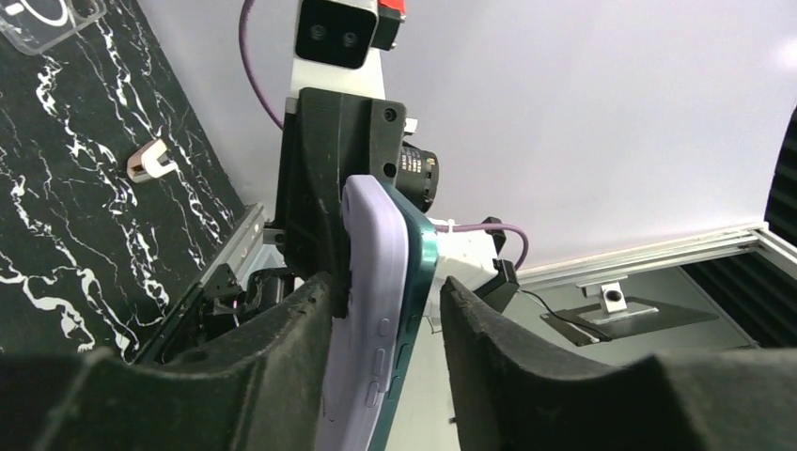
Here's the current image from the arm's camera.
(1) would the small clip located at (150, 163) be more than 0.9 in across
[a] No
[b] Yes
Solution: [b]
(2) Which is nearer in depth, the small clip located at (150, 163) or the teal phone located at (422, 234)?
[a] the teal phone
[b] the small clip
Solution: [a]
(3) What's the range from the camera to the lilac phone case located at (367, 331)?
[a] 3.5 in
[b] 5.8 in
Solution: [b]
